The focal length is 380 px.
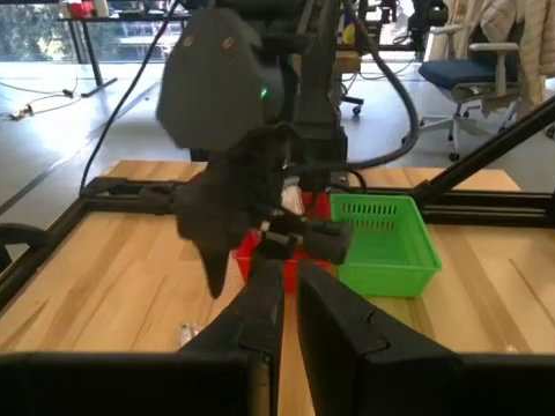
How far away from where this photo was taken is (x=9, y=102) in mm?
3837

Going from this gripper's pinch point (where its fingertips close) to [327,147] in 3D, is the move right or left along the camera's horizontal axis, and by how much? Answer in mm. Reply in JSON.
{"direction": "right", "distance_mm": 62}

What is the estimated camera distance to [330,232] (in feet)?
0.934

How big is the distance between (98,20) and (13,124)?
1.360 m

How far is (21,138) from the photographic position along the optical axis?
10.462ft

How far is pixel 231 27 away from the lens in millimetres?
198

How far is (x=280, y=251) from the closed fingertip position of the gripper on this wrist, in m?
0.193

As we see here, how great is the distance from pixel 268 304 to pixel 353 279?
14.48 inches

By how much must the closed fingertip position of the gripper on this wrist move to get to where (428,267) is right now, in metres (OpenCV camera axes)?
(0.156, 0.044, 0.298)

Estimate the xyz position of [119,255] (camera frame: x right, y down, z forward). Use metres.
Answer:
(-0.218, 0.066, 0.505)

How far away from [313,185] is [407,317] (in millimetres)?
216

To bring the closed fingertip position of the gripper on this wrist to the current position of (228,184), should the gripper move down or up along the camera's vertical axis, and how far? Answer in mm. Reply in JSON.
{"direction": "up", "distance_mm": 36}

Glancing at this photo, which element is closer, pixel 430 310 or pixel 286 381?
pixel 286 381

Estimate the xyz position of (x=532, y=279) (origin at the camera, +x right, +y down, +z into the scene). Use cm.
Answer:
(31.3, 8.8, 47.2)

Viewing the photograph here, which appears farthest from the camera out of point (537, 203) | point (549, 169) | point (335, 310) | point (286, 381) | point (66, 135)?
point (66, 135)

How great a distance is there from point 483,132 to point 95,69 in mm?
4083

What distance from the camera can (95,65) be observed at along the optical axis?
4.281m

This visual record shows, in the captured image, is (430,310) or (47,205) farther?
(47,205)

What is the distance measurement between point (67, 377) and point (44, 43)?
18.172ft

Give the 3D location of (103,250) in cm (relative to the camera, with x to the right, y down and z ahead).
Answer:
(-24.7, 6.0, 51.7)

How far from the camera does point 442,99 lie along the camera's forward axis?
3.617 meters

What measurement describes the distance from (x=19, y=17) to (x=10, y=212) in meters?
3.359

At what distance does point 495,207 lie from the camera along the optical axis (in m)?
0.589

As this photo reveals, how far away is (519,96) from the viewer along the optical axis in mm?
2491

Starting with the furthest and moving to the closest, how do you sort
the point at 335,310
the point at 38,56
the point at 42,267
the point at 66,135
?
the point at 38,56 > the point at 66,135 > the point at 42,267 > the point at 335,310

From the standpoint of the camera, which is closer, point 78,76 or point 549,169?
point 549,169

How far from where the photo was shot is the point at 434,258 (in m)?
0.422
